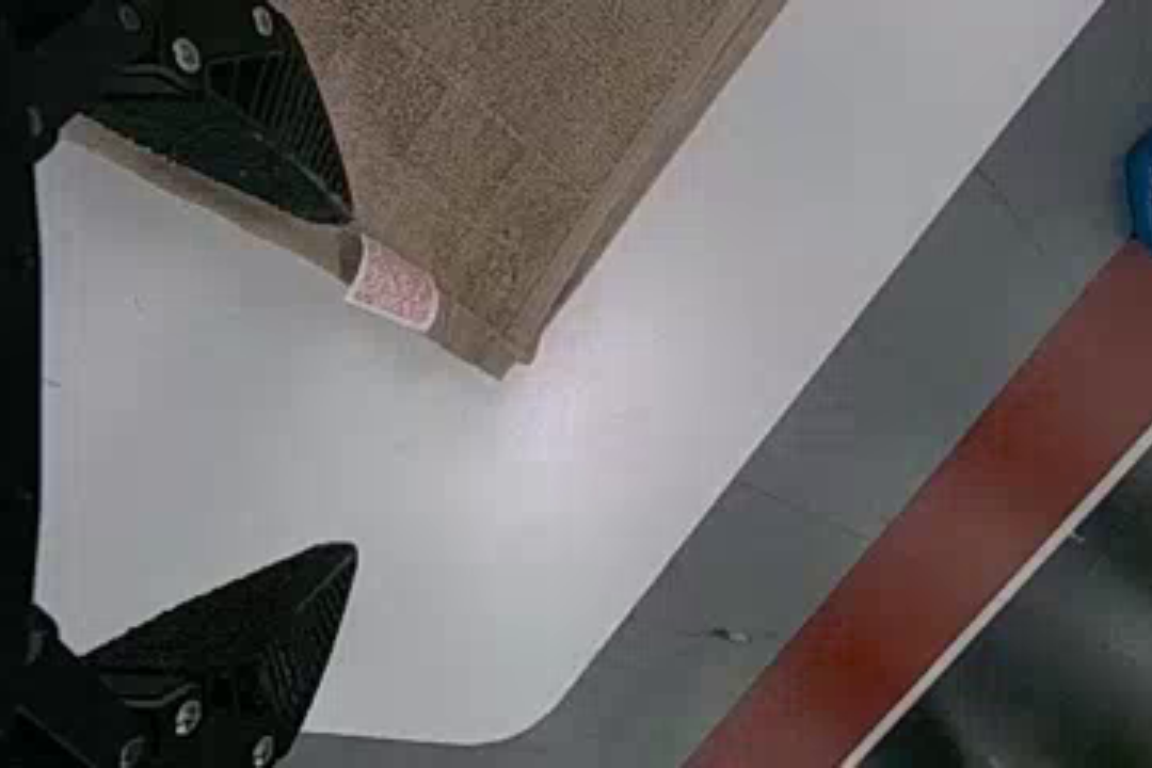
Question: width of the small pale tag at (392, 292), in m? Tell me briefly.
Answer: Around 0.018 meters across.

